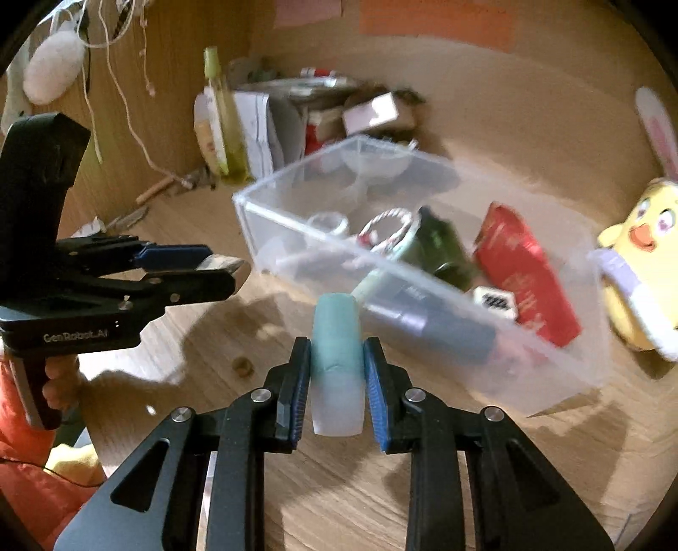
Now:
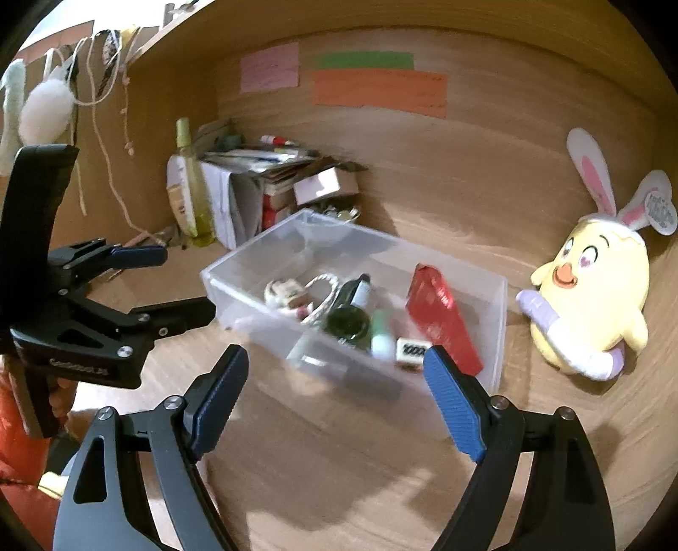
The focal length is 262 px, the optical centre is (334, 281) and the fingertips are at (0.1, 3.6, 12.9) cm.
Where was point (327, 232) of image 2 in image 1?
[383, 166]
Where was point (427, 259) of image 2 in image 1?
[503, 198]
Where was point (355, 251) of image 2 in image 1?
[415, 190]
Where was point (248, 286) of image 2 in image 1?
[295, 213]
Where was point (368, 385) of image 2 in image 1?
[450, 344]
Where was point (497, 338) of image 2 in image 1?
[595, 295]
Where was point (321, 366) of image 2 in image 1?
[392, 318]
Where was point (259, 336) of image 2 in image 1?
[308, 278]
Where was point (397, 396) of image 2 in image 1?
[486, 357]
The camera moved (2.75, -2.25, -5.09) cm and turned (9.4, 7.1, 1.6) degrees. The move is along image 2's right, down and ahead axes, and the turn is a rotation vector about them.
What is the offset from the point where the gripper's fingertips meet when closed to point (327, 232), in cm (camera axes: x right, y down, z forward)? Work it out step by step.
Match in image 1: (383, 166)
Lens distortion: too large to triangulate
Depth by eye ≈ 32.5 cm
Right of the camera = (x − centre x) × depth ÷ focal length = (327 − 334) × 32.5 ÷ 262 = -0.9 cm
Down from the camera = (y − centre y) × depth ÷ focal length = (232 − 281) × 32.5 ÷ 262 = -6.1 cm
From the fingertips = (right, down, depth) − fingertips = (-0.9, -6.1, 32.5) − (0.1, 3.6, 12.9) = (-1.0, -9.7, 19.6) cm
Would closing now pinch that exact spot? no
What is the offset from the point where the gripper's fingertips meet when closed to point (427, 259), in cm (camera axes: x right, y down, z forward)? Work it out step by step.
Match in image 1: (503, 198)
Lens distortion: too large to triangulate
Depth by eye ≈ 27.1 cm
Right of the camera ≈ 10.1 cm
Down from the camera ≈ -2.4 cm
From the fingertips = (right, down, depth) − fingertips = (10.1, -2.4, 27.1) − (0.1, 3.6, 12.9) = (10.0, -6.0, 14.2) cm
Would closing now pinch that exact spot? no
